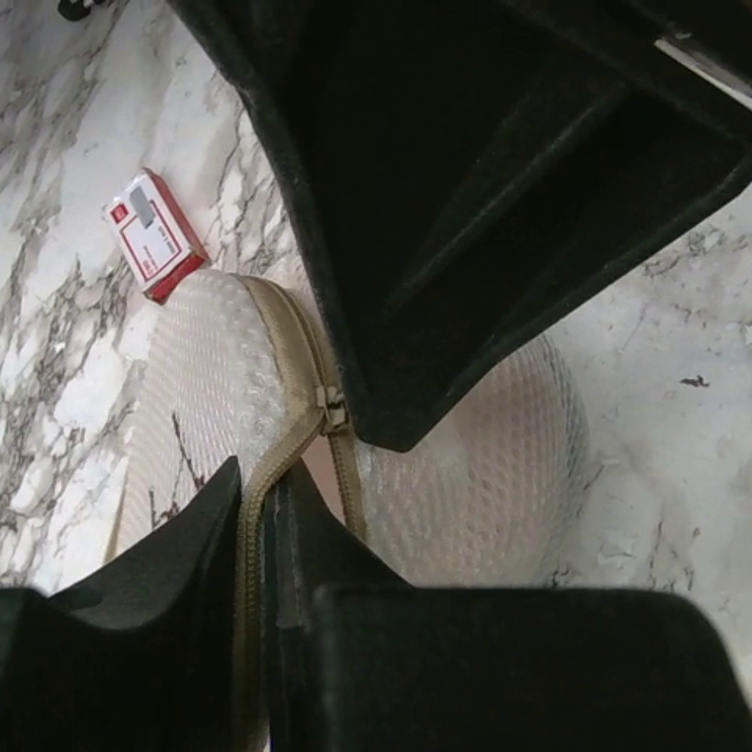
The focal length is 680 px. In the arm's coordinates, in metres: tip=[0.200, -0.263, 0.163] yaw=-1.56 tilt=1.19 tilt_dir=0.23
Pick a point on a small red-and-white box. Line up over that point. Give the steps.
Small red-and-white box: pixel (146, 218)
Going straight down, the gripper lands at: (450, 510)
Gap right in the picture ≈ -0.153 m
Gap up in the picture ≈ 0.163 m
Picture right, in the arm's axes = (cos(yaw), sin(yaw)) = (cos(-1.56), sin(-1.56)) = (0.011, -1.000)
Picture up, in the arm's axes = (-sin(yaw), cos(yaw)) = (1.000, 0.011)
Move = gap right · picture right + gap up · picture up = -0.153 · (0.011, -1.000) + 0.163 · (1.000, 0.011) = (0.161, 0.155) m
Goal = tip + move = (0.200, -0.263) + (0.161, 0.155) = (0.361, -0.108) m
Distance to move = √(0.161² + 0.155²) = 0.223 m
Already lined up (within 0.02 m)? 0.223 ≥ 0.02, so no
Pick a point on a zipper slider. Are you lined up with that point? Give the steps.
Zipper slider: pixel (326, 400)
Going straight down, the gripper lands at: (450, 510)
Gap right in the picture ≈ 0.020 m, after correcting for the viewing angle (in raw pixels, the point is left of the landing spot)
Gap up in the picture ≈ 0.012 m
Picture right, in the arm's axes = (cos(yaw), sin(yaw)) = (cos(-1.56), sin(-1.56)) = (0.011, -1.000)
Picture up, in the arm's axes = (-sin(yaw), cos(yaw)) = (1.000, 0.011)
Move = gap right · picture right + gap up · picture up = 0.020 · (0.011, -1.000) + 0.012 · (1.000, 0.011) = (0.012, -0.020) m
Goal = tip + move = (0.200, -0.263) + (0.012, -0.020) = (0.212, -0.283) m
Distance to move = √(0.012² + (-0.020)²) = 0.023 m
Lined up (within 0.02 m)? 0.023 ≥ 0.02, so no
